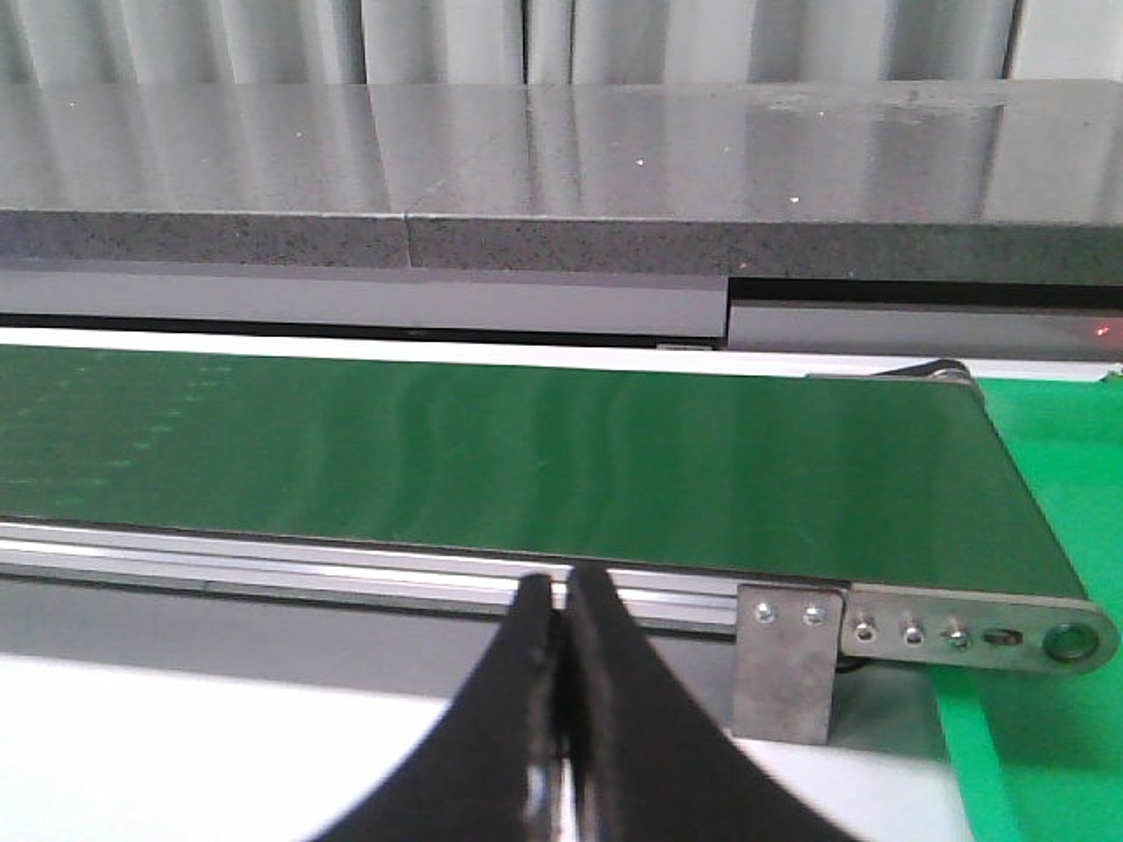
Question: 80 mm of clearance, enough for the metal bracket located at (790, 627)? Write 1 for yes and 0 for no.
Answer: 1

